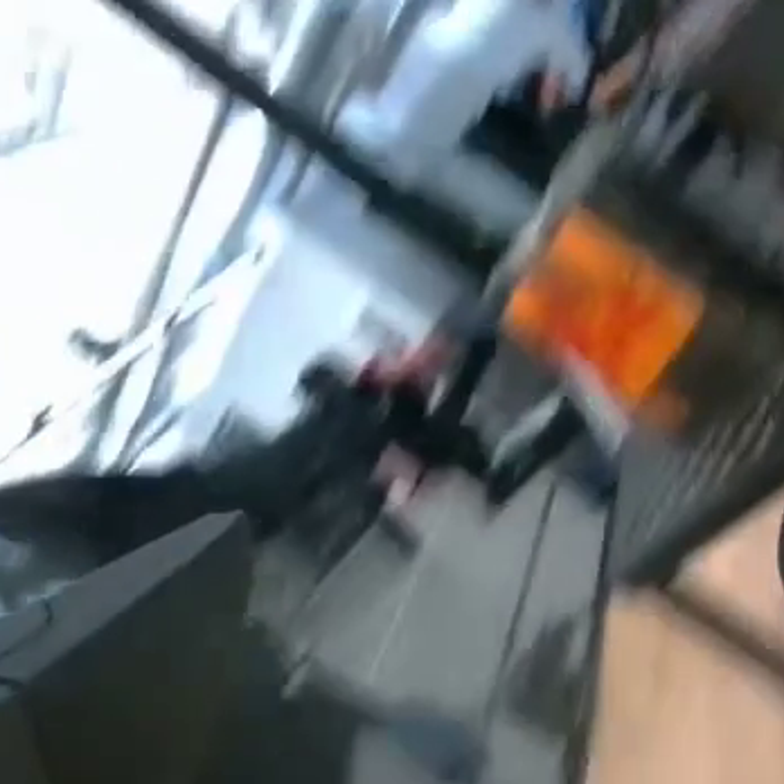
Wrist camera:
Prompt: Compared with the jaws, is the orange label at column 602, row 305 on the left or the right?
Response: right

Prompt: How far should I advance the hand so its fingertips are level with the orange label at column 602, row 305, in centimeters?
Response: 13.1

